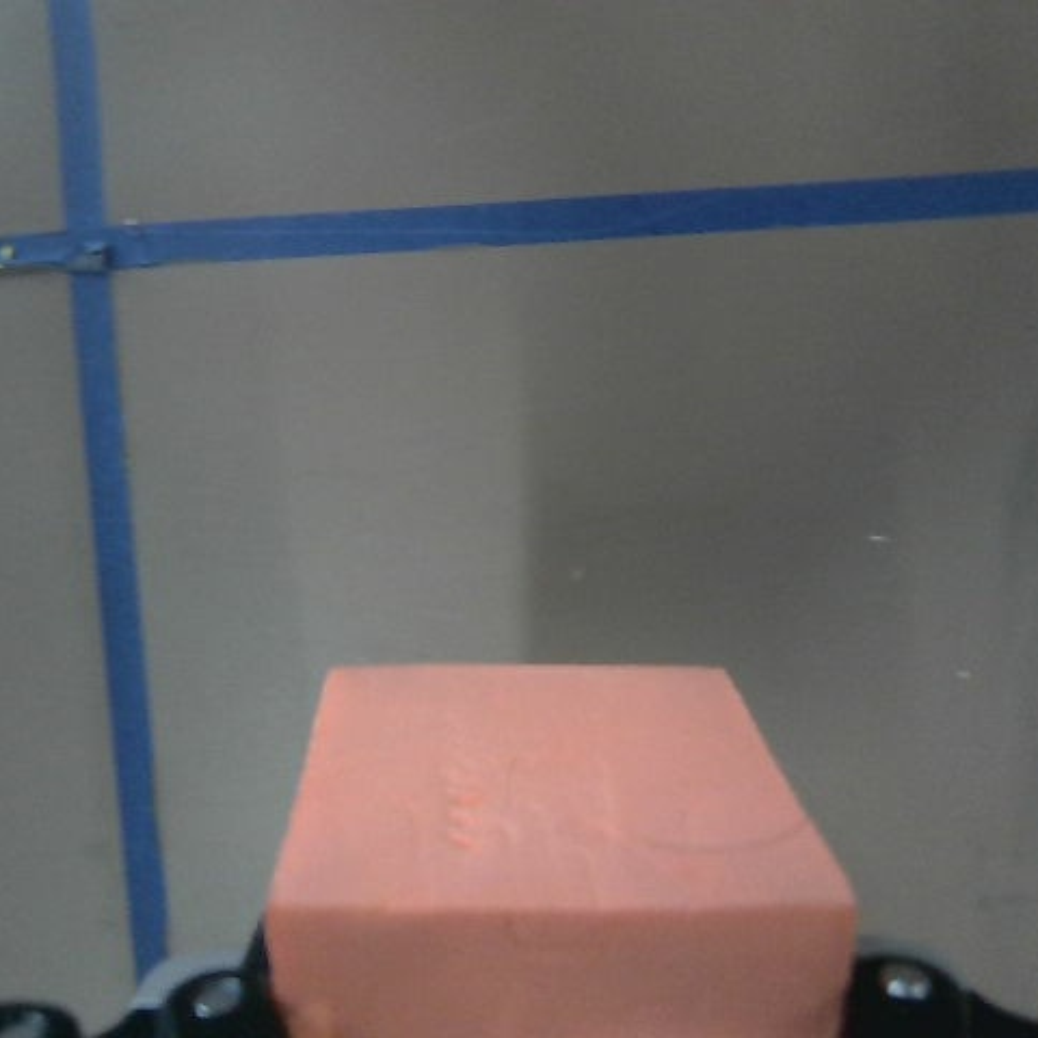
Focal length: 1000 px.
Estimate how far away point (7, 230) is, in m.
0.240
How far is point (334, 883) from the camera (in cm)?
10.5
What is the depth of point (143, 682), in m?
0.248
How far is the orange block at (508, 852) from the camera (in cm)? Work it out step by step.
Real size ≈ 6.1 cm
Edges: (282, 852), (829, 852)
Size in pixels = 829 - 282 = 547 px
Depth = focal length × real size / size in pixels = 1000 × 6.1 / 547 = 11.2 cm
